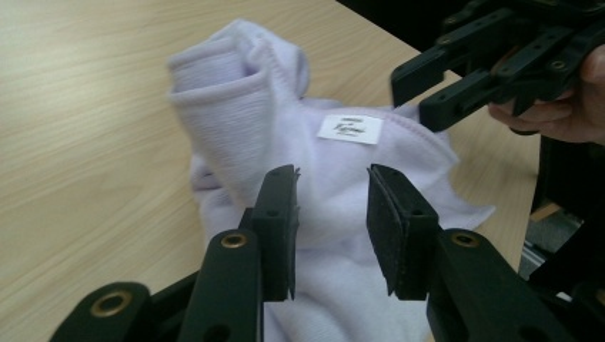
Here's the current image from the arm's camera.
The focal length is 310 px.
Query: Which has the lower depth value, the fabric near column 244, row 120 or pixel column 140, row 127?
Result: The fabric near column 244, row 120
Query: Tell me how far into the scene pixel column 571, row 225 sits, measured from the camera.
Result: 133.5 centimetres
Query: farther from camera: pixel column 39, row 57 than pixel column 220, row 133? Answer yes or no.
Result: Yes
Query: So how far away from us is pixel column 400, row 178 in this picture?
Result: 9.3 centimetres
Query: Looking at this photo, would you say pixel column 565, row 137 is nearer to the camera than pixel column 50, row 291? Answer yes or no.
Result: No
